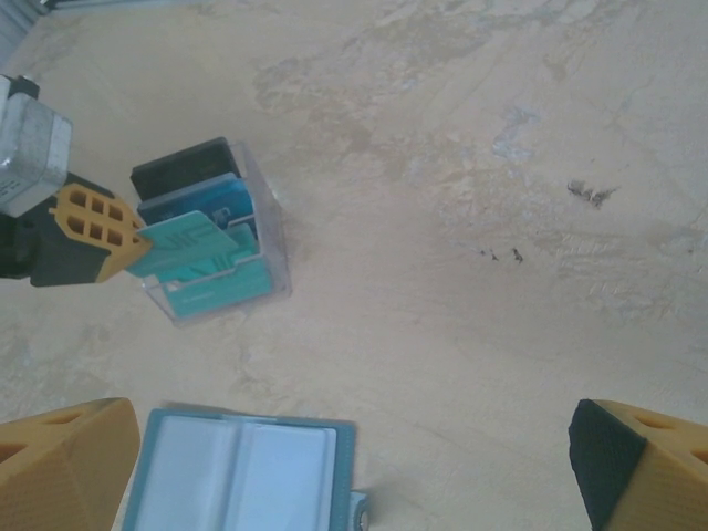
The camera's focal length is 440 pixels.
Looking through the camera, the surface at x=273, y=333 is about 34.6 centimetres away.
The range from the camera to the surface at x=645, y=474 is 7.2 centimetres.
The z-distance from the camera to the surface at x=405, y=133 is 39.9 centimetres.
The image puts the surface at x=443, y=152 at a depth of 38.0 centimetres.
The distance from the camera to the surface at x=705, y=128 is 32.8 centimetres.
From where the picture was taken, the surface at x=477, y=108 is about 39.1 centimetres away.
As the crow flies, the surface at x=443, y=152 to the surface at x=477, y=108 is 5.5 centimetres.
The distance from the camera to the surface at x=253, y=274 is 34.4 centimetres.
